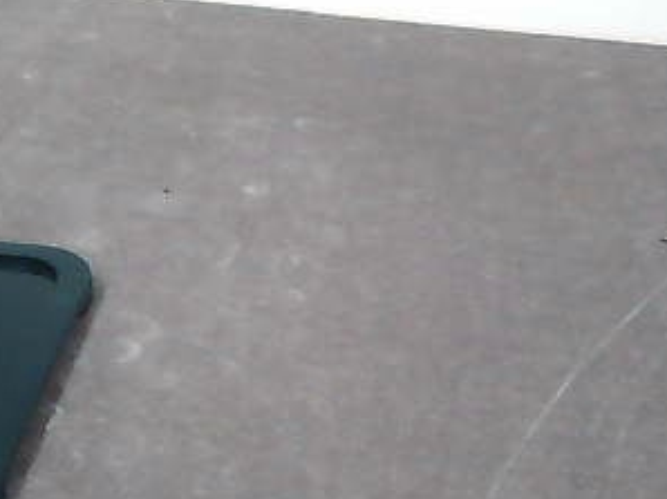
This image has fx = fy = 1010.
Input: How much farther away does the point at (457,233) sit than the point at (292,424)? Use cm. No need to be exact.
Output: 13 cm
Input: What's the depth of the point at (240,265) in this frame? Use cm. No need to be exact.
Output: 41 cm
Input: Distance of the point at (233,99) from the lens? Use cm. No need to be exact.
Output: 56 cm
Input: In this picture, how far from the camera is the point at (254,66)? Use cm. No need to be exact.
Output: 61 cm
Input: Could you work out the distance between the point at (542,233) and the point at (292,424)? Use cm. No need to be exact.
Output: 18 cm
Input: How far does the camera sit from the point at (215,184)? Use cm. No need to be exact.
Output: 47 cm
